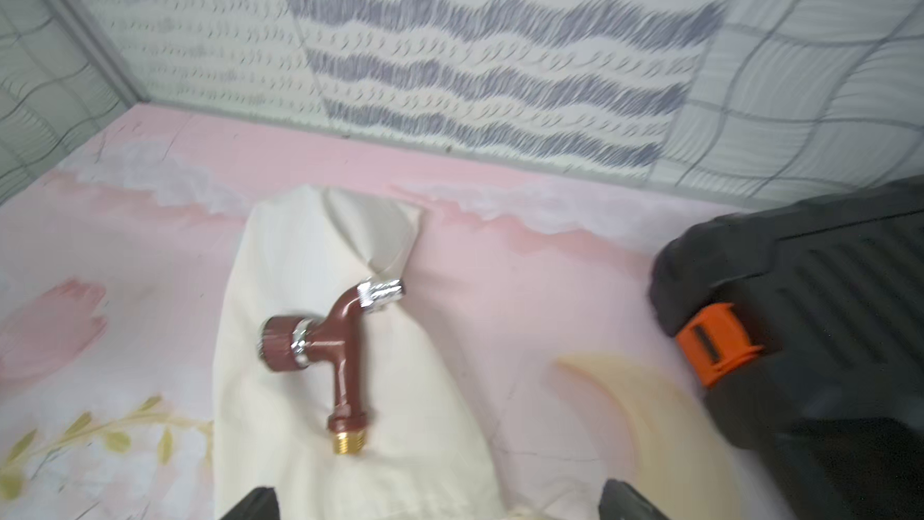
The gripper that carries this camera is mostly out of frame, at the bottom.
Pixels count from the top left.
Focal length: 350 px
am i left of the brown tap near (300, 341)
Nope.
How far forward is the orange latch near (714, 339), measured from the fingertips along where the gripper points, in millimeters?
About 127 millimeters.
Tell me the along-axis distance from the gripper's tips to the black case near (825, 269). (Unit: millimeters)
About 133 millimeters.
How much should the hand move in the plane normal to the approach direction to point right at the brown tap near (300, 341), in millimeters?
Left: 98 millimeters, then down: 45 millimeters.
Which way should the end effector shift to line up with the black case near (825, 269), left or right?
Right.
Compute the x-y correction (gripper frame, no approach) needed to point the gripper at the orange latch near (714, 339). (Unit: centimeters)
Right: 17.4 centimeters, then down: 2.9 centimeters.
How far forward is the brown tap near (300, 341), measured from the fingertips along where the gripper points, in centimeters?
About 14.8 centimeters.
